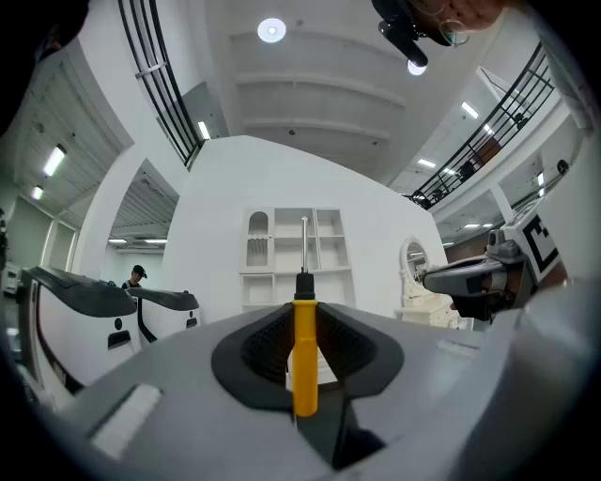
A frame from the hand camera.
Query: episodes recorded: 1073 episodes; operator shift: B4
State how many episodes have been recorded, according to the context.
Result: 1073 episodes have been recorded.
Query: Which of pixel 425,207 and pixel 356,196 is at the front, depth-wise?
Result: Pixel 356,196.
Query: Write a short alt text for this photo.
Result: A gripper holds a yellow-handled screwdriver upright in a large white room with shelving against the wall.
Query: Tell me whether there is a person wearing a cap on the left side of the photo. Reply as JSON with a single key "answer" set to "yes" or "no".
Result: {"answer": "yes"}
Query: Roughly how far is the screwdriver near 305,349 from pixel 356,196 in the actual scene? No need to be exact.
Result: 6 ft.
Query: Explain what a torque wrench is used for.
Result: A torque wrench is used to tighten a nut or bolt to a specific torque.
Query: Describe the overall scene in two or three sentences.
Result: A wide fisheye view shows a bright, high-ceilinged room with white walls, a white shelf unit and black railings on an upper level. In the foreground, a dark gripper holds a tool with a yellow handle and a thin metal shaft. White and dark machines stand at the sides, and a person in a dark cap is in the background on the left.
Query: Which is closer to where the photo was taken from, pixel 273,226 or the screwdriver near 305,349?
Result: The screwdriver near 305,349.
